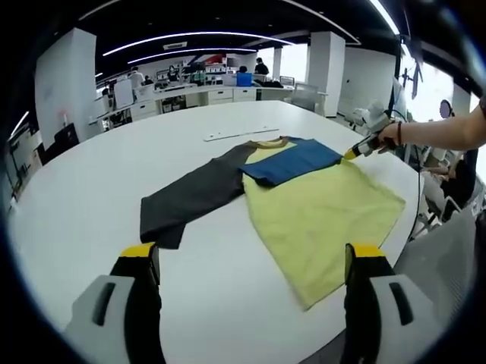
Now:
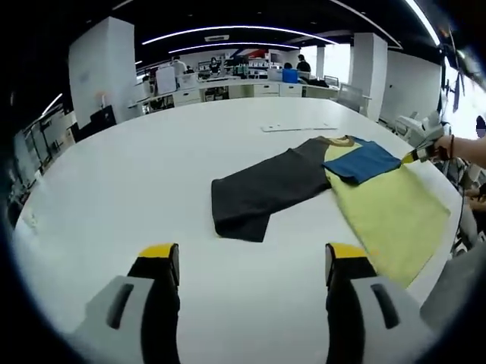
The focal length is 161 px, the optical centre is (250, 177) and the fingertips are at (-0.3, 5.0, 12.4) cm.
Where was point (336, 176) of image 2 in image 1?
[252, 179]
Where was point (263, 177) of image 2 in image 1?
[183, 190]
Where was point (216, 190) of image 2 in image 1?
[144, 207]
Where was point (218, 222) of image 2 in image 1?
[143, 235]
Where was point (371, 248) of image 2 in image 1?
[280, 253]
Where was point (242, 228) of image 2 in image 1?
[163, 238]
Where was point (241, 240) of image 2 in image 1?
[162, 248]
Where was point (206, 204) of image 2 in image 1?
[138, 218]
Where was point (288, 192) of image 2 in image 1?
[202, 201]
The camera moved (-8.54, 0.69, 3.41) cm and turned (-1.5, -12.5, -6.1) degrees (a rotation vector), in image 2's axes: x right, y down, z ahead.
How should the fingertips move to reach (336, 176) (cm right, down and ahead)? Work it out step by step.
Same point in image 1: (252, 179)
Lens distortion: too large to triangulate
Depth by eye ~ 28.2 cm
Right of the camera ~ 16.8 cm
Down from the camera ~ -0.3 cm
Offset = (right, down, depth) - fingertips = (16.8, -0.3, 28.2) - (-0.3, 5.0, 12.4) = (17.1, -5.3, 15.8) cm
Is that point where the fingertips would close? no
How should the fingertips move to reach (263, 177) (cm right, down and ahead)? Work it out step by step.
Same point in image 1: (183, 190)
Lens distortion: too large to triangulate
Depth by eye ~ 28.9 cm
Right of the camera ~ 2.5 cm
Down from the camera ~ 0.0 cm
Offset = (right, down, depth) - fingertips = (2.5, 0.0, 28.9) - (-0.3, 5.0, 12.4) = (2.8, -5.0, 16.5) cm
Is that point where the fingertips would close? no
